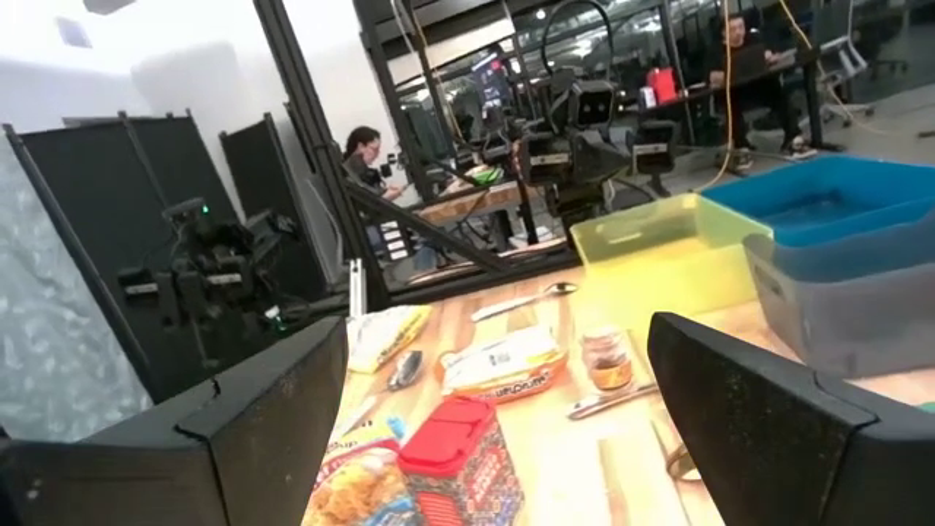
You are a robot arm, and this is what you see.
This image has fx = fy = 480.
Tell me the coordinates of the spice jar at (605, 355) in the camera's frame of reference, where the axes are x right, y down, z forward, in cm. Answer: (12.0, 8.2, 40.8)
